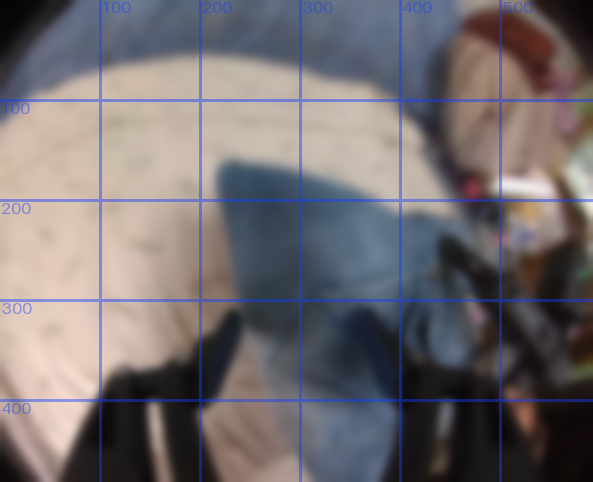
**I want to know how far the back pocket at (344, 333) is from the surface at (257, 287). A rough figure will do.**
2 inches

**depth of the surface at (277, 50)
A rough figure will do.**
10 inches

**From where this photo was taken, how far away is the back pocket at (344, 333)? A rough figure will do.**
5 inches

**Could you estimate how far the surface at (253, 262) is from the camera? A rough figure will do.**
5 inches

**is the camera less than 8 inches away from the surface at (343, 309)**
Yes

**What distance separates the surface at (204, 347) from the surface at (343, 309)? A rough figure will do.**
3 inches

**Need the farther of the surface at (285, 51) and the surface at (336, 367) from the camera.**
The surface at (285, 51)

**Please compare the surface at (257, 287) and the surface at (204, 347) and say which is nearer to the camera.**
The surface at (204, 347)

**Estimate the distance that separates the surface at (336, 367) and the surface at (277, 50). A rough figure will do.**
16 inches

